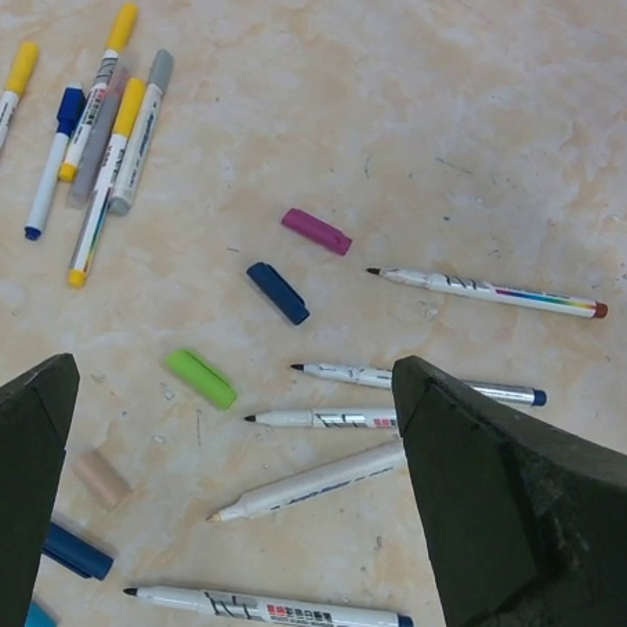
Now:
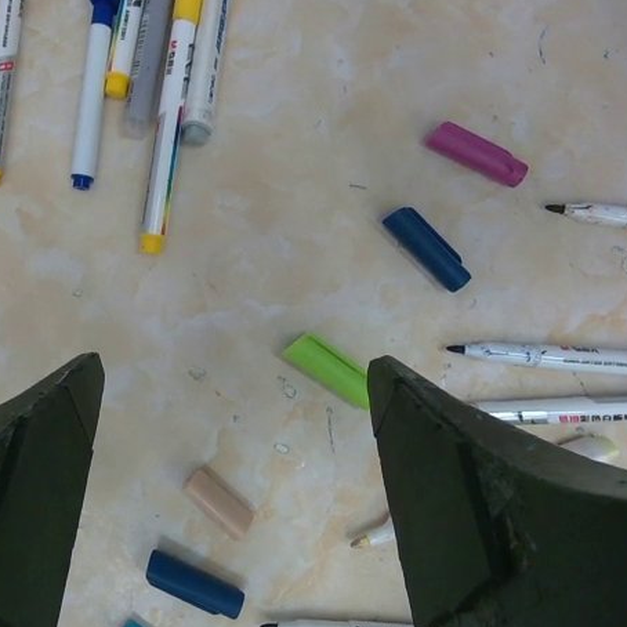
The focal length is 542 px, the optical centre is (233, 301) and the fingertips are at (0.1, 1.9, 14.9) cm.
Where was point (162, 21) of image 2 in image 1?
[104, 134]
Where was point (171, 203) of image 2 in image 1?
[94, 251]
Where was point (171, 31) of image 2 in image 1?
[110, 140]
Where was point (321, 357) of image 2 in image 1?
[196, 369]
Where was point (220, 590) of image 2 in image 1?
[93, 554]
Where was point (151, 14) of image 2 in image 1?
[97, 130]
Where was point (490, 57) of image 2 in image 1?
[331, 172]
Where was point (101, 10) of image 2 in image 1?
[64, 125]
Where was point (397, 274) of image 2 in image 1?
[257, 311]
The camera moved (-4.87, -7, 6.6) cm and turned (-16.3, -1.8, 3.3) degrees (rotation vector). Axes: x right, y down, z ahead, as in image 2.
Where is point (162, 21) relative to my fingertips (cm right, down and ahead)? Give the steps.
Same point in image 1: (104, 134)
Lens distortion: small
Without the rotation = (104, 134) rotated by (16.3, 1.8, -3.3) degrees = (90, -45)
Parallax in x = 90 - 162 = -72 px
Pixels from centre = 90 - 233 = -143 px
Depth = (focal length · move right - pixels from centre · move ahead) / parallax = (542 · (-4.87) - (-143) · 6.6) / (-72) = (-2639.54 - (-943.8)) / (-72) = -1695.74 / (-72) = 23.6 cm
Right of the camera = (x - centre x) · depth / focal length = (162 - 233) · 23.6 / 542 = -3.1 cm
Down from the camera = (y - centre y) · depth / focal length = (21 - 301) · 23.6 / 542 = -12.2 cm
Offset = (right, down, depth) - fingertips = (-3.1, -12.2, 23.6) - (0.1, 1.9, 14.9) = (-3.2, -14.1, 8.7) cm
Between the fingers? no
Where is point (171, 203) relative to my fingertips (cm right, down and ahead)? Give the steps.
Same point in image 1: (94, 251)
Lens distortion: small
Without the rotation = (94, 251) rotated by (16.3, 1.8, -3.3) degrees = (96, 96)
Parallax in y = 96 - 203 = -107 px
Pixels from centre = 96 - 301 = -205 px
Depth = (focal length · move down - pixels from centre · move ahead) / parallax = (542 · (-7) - (-205) · 6.6) / (-107) = (-3794 - (-1353)) / (-107) = -2441 / (-107) = 22.8 cm
Right of the camera = (x - centre x) · depth / focal length = (171 - 233) · 22.8 / 542 = -2.6 cm
Down from the camera = (y - centre y) · depth / focal length = (203 - 301) · 22.8 / 542 = -4.1 cm
Offset = (right, down, depth) - fingertips = (-2.6, -4.1, 22.8) - (0.1, 1.9, 14.9) = (-2.7, -6.0, 7.9) cm
Between the fingers? no
